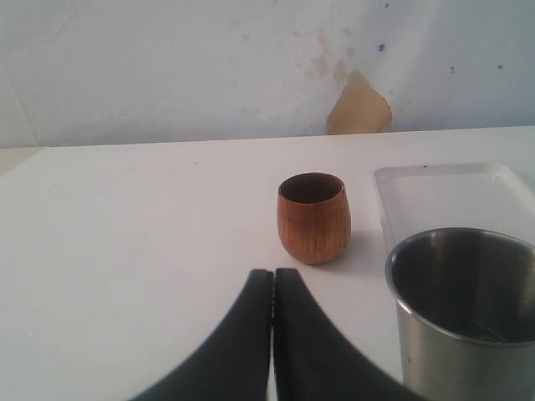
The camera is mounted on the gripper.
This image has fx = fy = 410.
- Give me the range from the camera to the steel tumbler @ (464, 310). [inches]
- Approximately 11.1 inches.
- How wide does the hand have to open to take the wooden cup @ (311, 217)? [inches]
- Approximately 2.8 inches.
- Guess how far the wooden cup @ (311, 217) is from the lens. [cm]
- Approximately 38.2 centimeters.
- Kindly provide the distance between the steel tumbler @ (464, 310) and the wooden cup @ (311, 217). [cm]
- Approximately 14.7 centimeters.
